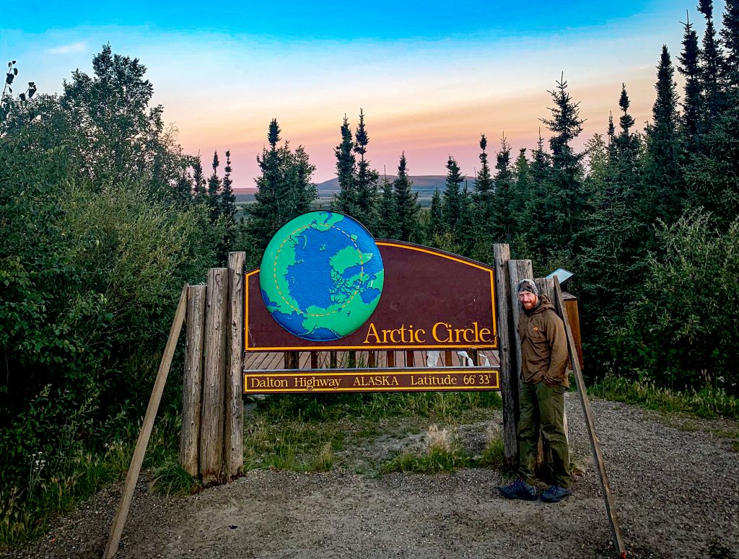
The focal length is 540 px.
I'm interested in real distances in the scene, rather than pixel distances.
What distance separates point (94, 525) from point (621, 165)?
30.9m

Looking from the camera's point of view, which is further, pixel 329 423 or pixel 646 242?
pixel 646 242

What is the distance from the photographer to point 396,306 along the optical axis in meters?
6.12

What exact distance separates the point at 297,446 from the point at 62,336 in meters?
3.37

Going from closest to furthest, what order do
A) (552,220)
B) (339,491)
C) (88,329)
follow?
(339,491)
(88,329)
(552,220)

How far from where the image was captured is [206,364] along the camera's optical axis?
5.96 meters

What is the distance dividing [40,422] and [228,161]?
61.6m

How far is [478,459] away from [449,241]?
109ft

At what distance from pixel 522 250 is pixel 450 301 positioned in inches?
868

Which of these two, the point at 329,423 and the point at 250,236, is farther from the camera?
the point at 250,236

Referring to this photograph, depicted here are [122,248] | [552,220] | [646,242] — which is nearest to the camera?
[122,248]

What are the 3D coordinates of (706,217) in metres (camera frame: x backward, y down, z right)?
(-15.76, -1.82, 9.90)

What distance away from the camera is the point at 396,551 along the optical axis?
4.46m

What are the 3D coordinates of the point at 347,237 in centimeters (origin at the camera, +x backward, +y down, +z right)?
(-608, -47, -25)

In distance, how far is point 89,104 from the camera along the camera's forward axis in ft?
114

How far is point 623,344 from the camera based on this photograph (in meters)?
12.7

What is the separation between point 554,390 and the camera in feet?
17.4

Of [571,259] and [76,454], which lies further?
[571,259]

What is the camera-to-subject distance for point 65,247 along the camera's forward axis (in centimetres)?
706

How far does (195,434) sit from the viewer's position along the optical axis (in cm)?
587

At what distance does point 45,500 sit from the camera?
5.54m

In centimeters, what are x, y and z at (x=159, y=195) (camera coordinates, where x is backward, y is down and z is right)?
(-3133, -493, -1228)

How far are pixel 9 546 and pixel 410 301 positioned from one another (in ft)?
14.7
